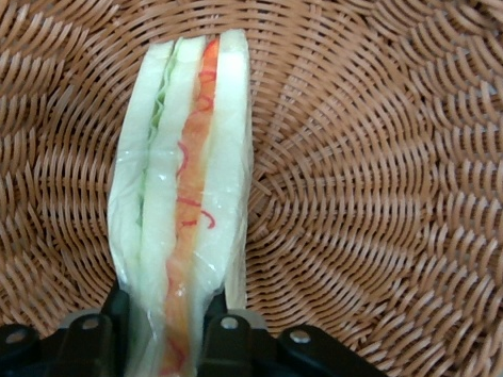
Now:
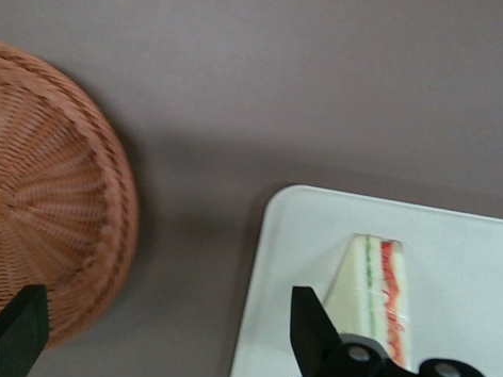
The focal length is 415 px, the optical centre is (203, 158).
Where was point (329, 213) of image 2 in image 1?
out of view
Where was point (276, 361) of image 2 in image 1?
out of view
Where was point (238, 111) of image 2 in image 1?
out of view
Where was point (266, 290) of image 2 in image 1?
out of view
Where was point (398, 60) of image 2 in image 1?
out of view
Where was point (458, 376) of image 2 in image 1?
on the gripper
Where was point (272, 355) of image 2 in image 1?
out of view
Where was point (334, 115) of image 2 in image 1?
out of view
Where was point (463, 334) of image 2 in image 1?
out of view
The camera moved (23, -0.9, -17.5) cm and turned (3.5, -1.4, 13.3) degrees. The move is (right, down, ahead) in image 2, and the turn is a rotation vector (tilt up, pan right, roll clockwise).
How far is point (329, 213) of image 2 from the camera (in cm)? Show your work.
Same point in image 1: out of view, so can't triangulate
Depth by eye ≈ 41.1 cm
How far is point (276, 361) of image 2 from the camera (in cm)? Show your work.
Same point in image 1: out of view, so can't triangulate
Depth by eye ≈ 44.0 cm
